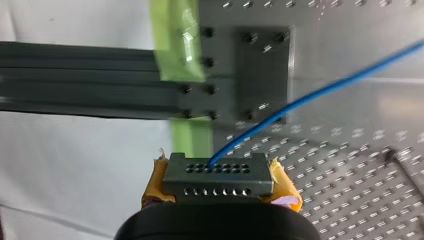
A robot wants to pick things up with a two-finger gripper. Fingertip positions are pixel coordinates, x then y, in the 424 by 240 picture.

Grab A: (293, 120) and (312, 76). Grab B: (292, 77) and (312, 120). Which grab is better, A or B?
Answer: B

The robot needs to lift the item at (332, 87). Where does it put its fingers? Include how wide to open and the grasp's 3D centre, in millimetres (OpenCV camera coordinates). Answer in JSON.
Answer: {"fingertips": [[296, 86], [306, 112]], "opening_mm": 29, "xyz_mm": [89, -29, 304]}

